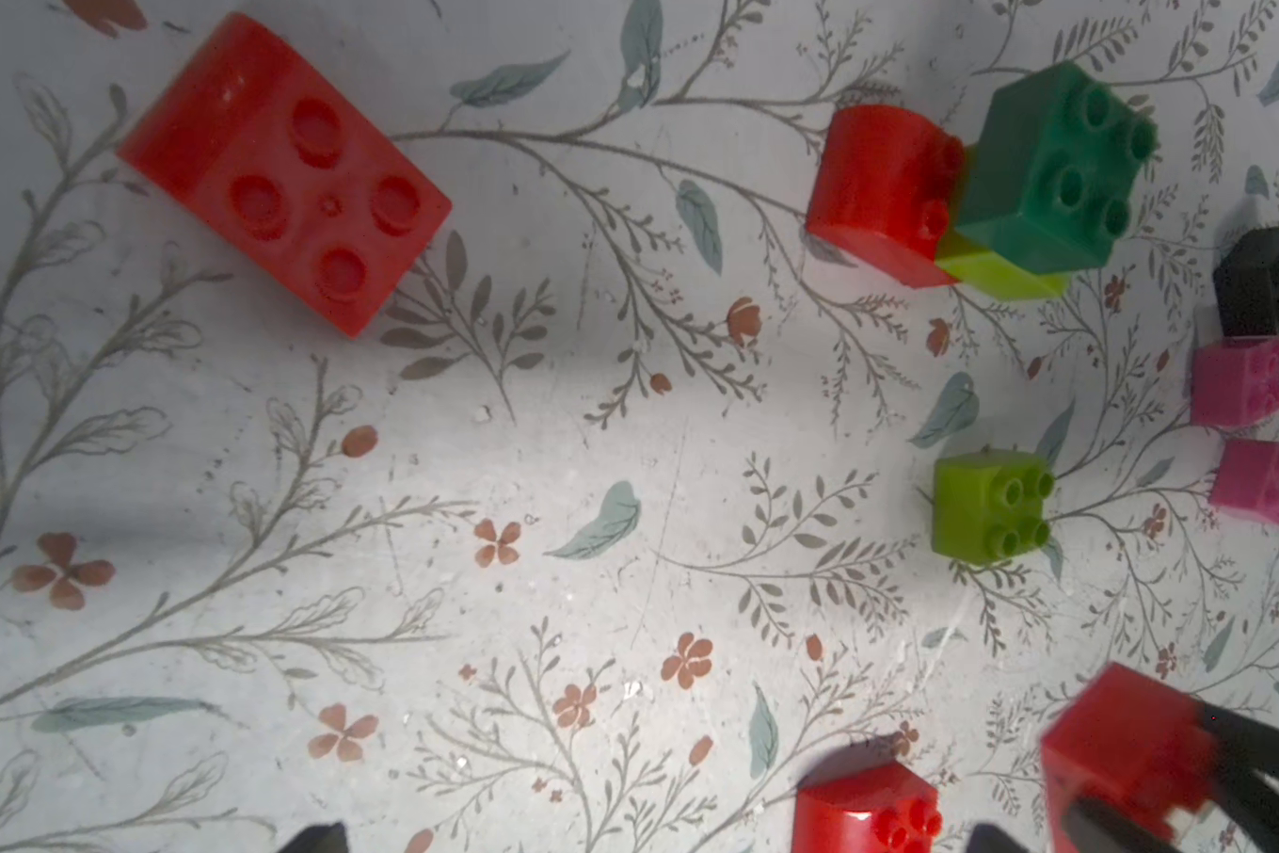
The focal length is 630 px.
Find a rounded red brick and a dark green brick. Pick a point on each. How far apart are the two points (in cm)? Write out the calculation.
Rounded red brick: at (865, 835), depth ≈ 21.0 cm
Dark green brick: at (1055, 168), depth ≈ 13.8 cm
Offset in the image plane ≈ 17.3 cm
Depth offset = 21.0 - 13.8 = 7.2 cm
Straight-line distance = √(offset in the image plane² + depth offset²) = √(17.3² + 7.2²) = 18.7 cm
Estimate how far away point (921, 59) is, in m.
0.190
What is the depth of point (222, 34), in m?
0.111
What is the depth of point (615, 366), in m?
0.164
